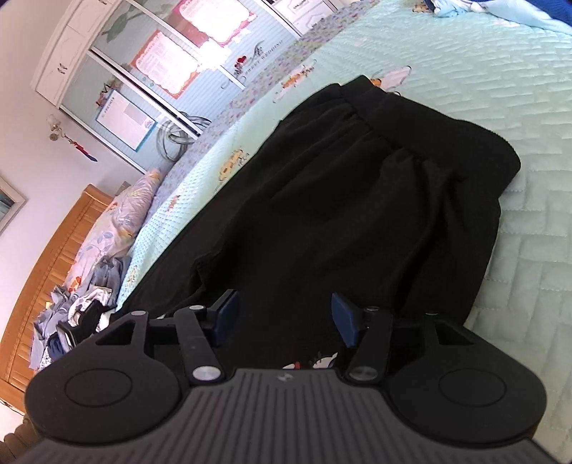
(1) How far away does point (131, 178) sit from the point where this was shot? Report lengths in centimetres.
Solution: 242.0
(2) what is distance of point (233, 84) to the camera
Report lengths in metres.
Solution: 2.153
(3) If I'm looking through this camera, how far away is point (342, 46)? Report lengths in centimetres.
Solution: 54.4
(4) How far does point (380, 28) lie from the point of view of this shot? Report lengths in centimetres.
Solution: 43.5
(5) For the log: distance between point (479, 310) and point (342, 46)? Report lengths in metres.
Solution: 0.674
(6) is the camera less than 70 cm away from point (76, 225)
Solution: No
